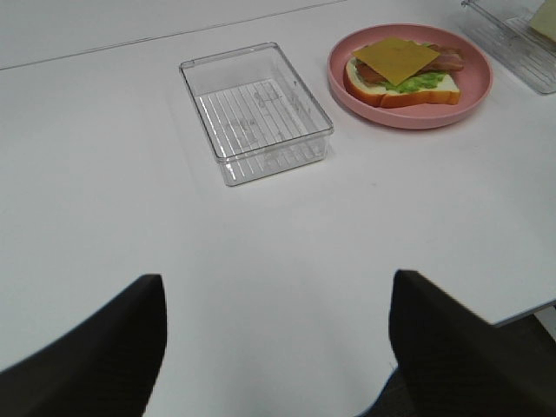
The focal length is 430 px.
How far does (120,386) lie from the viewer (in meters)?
0.089

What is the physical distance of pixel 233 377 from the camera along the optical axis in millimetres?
343

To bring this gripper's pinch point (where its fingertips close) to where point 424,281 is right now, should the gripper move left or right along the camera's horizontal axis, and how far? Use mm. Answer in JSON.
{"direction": "right", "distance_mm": 37}

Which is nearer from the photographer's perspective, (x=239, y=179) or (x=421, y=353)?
(x=421, y=353)

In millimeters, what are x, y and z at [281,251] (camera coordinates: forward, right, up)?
(419, 5, -61)

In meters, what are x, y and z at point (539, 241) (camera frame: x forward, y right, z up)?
(0.420, 0.254, -0.051)

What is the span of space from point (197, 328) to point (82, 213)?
18.8 cm

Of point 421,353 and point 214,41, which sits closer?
point 421,353

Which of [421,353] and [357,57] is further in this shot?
[357,57]

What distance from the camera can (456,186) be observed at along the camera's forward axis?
468 millimetres

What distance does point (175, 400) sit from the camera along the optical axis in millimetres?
333

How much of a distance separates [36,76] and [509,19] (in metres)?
0.726

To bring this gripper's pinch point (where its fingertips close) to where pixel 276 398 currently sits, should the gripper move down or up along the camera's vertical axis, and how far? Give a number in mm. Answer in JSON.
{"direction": "down", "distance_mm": 129}

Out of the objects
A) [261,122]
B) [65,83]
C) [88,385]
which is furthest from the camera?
[65,83]

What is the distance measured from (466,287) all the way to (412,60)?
0.995ft

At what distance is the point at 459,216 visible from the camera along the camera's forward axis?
44.1 centimetres

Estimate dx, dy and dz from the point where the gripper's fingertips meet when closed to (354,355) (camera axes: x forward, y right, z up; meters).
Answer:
(0.231, 0.063, -0.104)

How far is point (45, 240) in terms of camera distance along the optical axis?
434 mm

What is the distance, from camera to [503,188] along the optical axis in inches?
18.26

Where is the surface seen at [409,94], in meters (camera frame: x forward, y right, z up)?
(0.536, 0.166, 0.119)

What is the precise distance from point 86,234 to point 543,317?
0.454 meters

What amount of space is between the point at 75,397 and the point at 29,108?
600 mm

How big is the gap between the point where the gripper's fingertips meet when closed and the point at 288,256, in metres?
0.296

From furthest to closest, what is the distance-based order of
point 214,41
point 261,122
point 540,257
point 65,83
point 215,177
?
point 214,41
point 65,83
point 261,122
point 215,177
point 540,257

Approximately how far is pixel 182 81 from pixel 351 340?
42.0 centimetres

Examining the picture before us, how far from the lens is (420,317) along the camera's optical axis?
100mm

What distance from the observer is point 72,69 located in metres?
0.629
